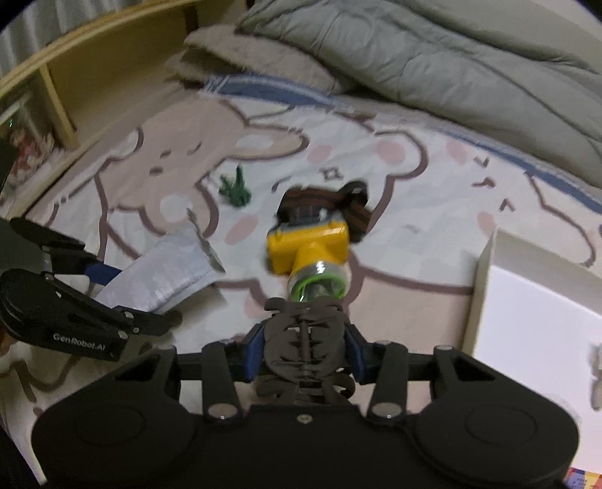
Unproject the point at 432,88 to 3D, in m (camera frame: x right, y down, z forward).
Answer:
(0.264, -0.363, 0.463)

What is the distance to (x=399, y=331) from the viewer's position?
0.752 feet

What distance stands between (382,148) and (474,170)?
14.1 cm

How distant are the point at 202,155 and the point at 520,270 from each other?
0.48m

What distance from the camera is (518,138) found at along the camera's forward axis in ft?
1.37

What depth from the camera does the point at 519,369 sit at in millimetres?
189

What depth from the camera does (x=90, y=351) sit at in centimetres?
11.0

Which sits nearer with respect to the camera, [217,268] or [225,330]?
[217,268]

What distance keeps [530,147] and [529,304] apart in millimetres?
414

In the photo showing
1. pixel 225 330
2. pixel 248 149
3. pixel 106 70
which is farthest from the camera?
pixel 106 70

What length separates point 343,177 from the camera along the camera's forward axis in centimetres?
36.0

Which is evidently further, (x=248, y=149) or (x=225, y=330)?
(x=248, y=149)

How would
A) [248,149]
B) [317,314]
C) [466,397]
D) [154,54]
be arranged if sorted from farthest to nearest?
[154,54], [248,149], [317,314], [466,397]

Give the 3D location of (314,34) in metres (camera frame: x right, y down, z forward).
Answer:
(0.017, -0.495, 0.461)

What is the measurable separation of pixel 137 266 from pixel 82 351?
4.35 inches

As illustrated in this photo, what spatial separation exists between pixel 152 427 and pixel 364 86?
2.522 feet

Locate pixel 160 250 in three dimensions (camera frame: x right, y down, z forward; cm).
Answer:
(-12.2, -0.9, 21.1)

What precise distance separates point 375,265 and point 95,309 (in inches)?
9.52

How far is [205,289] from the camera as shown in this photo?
0.866 feet

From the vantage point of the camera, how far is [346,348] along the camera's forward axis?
0.397 feet

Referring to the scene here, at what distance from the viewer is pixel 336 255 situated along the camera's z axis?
0.26 meters

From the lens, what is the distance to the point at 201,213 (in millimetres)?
340

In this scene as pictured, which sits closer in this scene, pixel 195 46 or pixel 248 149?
pixel 248 149
